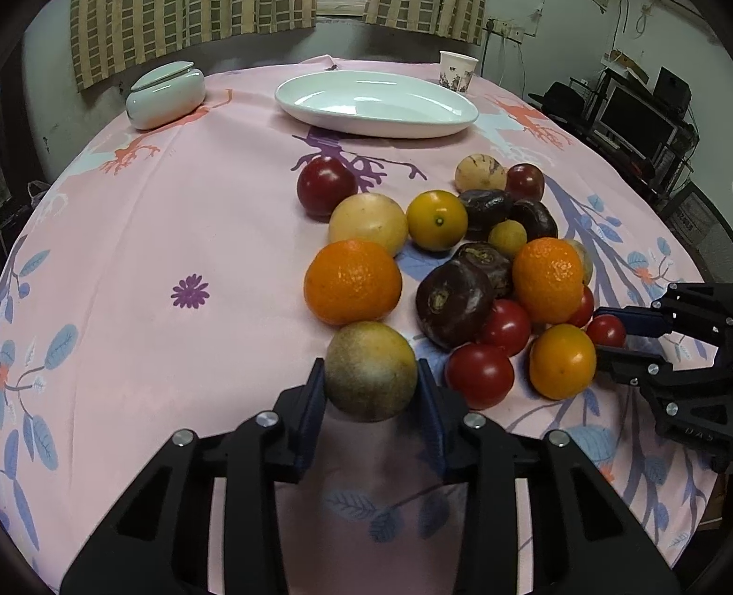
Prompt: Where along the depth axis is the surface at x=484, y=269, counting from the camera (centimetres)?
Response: Maybe 14.9 cm.

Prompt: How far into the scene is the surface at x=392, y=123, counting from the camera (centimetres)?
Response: It's about 22.5 cm away.

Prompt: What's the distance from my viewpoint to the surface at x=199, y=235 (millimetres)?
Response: 171 mm.

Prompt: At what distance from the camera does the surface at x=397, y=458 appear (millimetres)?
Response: Roughly 108 mm from the viewpoint.

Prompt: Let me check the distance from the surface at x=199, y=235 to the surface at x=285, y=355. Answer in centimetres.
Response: Approximately 10.9 cm.

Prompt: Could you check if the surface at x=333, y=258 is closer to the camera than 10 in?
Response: yes

